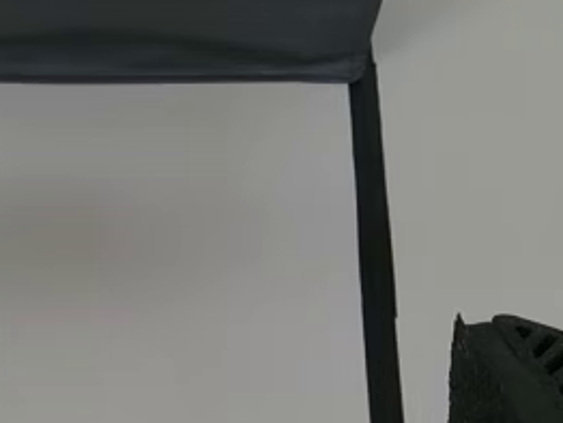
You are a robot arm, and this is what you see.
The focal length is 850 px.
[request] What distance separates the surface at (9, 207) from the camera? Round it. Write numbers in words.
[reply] Forty-eight centimetres.
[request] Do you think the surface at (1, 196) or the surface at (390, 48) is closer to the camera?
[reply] The surface at (1, 196).
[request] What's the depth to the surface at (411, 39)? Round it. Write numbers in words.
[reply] Fifty-seven centimetres.
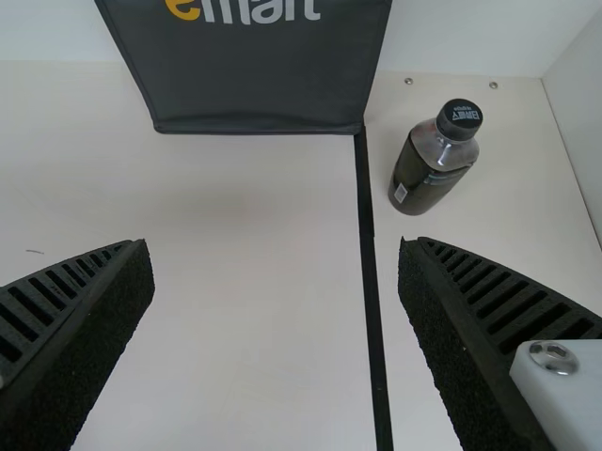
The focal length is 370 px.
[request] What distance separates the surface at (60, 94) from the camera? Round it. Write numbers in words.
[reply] Fifty-five centimetres.
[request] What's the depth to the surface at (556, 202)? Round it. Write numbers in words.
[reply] Fifty-one centimetres.
